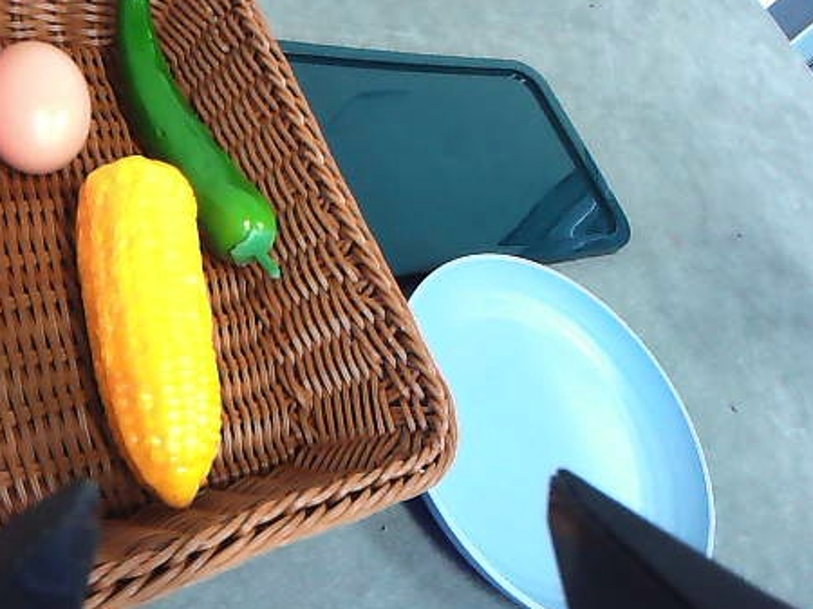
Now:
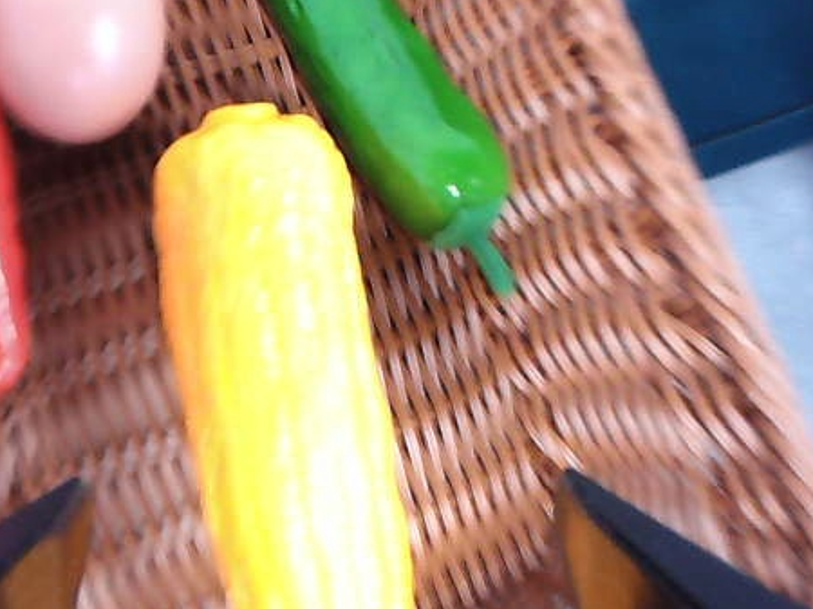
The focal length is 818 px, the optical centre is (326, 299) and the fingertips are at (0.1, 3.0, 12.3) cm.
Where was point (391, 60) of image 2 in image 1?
[214, 162]
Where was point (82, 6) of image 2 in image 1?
[49, 98]
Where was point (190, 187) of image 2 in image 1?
[111, 183]
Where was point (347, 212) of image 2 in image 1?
[196, 211]
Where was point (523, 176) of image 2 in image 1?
[283, 235]
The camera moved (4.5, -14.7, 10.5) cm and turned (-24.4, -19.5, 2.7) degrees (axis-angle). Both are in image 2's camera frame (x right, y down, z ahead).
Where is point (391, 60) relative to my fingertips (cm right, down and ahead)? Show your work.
Match in image 1: (214, 162)
Lens distortion: small
Corrected for the turn = (214, 162) rotated by (24.4, 19.5, -2.7) degrees = (488, -259)
Parallax in y = -259 - 60 = -319 px
Pixels from centre = -259 - 299 = -558 px
Depth = (focal length * move down - pixels from centre * move ahead) / parallax = (818 * (-14.7) - (-558) * 10.5) / (-319) = (-12024.6 - (-5859)) / (-319) = -6165.6 / (-319) = 19.3 cm
Right of the camera = (x - centre x) * depth / focal length = (391 - 326) * 19.3 / 818 = 1.5 cm
Down from the camera = (y - centre y) * depth / focal length = (60 - 299) * 19.3 / 818 = -5.6 cm
From the fingertips = (right, down, depth) - fingertips = (1.5, -5.6, 19.3) - (0.1, 3.0, 12.3) = (1.4, -8.6, 7.0) cm
Between the fingers? no
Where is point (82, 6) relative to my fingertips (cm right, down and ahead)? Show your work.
Match in image 1: (49, 98)
Lens distortion: small
Corrected for the turn = (49, 98) rotated by (24.4, 19.5, -2.7) degrees = (294, -307)
Parallax in y = -307 - 6 = -313 px
Pixels from centre = -307 - 299 = -606 px
Depth = (focal length * move down - pixels from centre * move ahead) / parallax = (818 * (-14.7) - (-606) * 10.5) / (-313) = (-12024.6 - (-6363)) / (-313) = -5661.6 / (-313) = 18.1 cm
Right of the camera = (x - centre x) * depth / focal length = (82 - 326) * 18.1 / 818 = -5.4 cm
Down from the camera = (y - centre y) * depth / focal length = (6 - 299) * 18.1 / 818 = -6.5 cm
From the fingertips = (right, down, depth) - fingertips = (-5.4, -6.5, 18.1) - (0.1, 3.0, 12.3) = (-5.5, -9.5, 5.8) cm
Between the fingers? no
